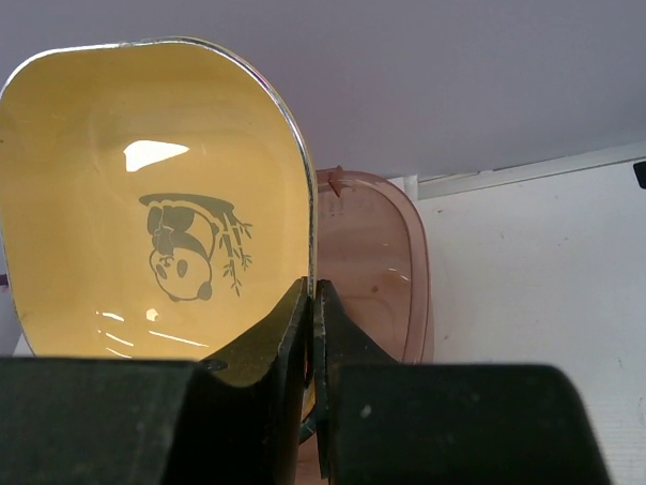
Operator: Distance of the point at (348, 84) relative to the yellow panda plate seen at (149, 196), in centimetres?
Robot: around 28.4 centimetres
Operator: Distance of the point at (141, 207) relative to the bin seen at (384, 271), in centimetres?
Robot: around 35.8 centimetres
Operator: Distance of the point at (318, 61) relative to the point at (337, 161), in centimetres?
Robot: around 14.5 centimetres
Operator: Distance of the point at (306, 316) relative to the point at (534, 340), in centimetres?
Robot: around 36.8 centimetres
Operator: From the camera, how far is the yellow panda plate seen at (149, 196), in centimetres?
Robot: around 18.8 centimetres
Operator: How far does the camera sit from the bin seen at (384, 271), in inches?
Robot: around 20.0 inches
